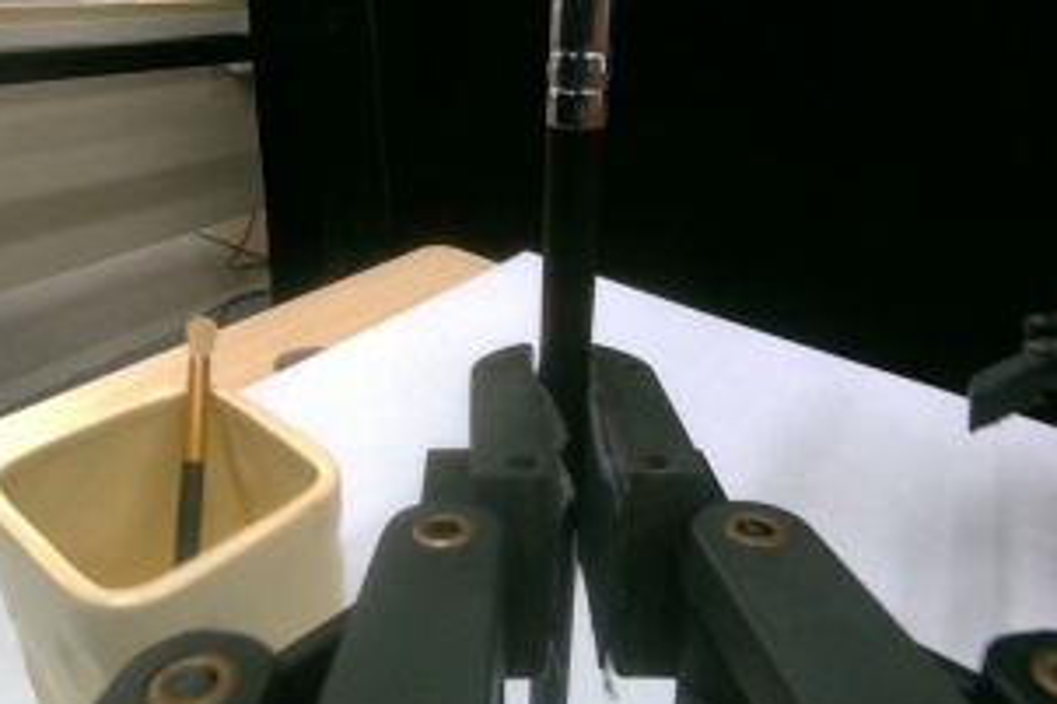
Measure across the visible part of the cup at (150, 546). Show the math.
Physical size ≈ 9.9 cm
Opposite edges: (9, 606), (335, 470)
Apparent size = sqrt((335 - 9)^2 + (606 - 470)^2) = 353 px
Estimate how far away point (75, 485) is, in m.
0.241
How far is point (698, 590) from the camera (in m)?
0.069
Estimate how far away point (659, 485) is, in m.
0.076
